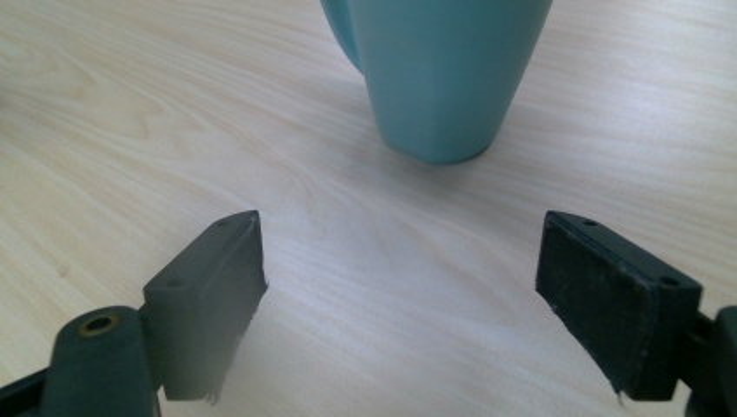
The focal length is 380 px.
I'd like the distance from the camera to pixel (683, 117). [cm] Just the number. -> 21.1
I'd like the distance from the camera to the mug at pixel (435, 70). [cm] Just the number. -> 14.9
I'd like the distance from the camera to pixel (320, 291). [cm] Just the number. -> 17.6
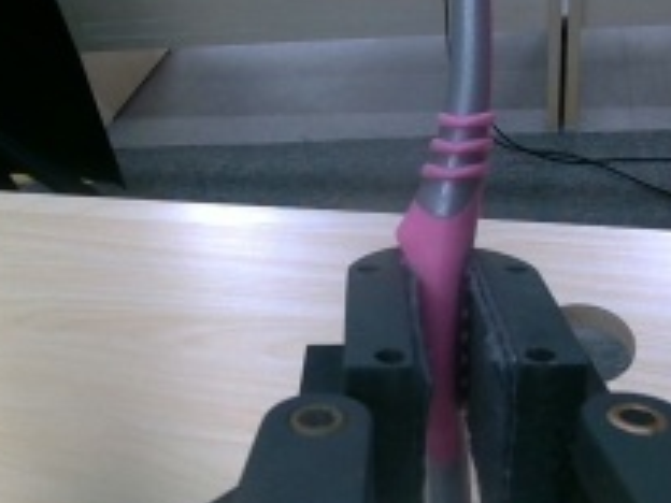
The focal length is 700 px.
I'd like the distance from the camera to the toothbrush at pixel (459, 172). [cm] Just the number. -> 9.3
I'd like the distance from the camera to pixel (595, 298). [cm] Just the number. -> 35.4
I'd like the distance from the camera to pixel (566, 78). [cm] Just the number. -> 146.8
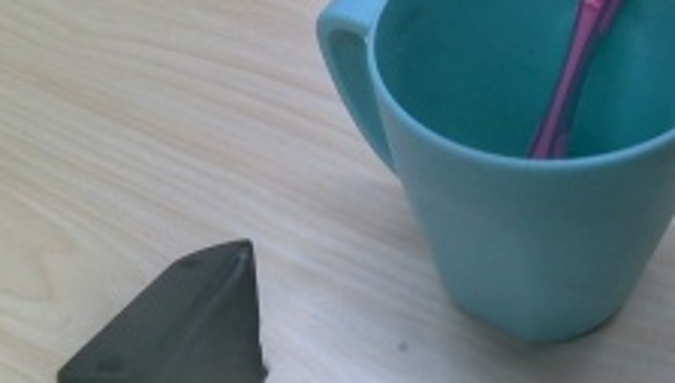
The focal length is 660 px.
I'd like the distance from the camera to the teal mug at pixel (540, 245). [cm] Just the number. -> 15.4
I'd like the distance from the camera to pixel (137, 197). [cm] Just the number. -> 29.1
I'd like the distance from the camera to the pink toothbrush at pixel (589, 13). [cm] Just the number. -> 17.5
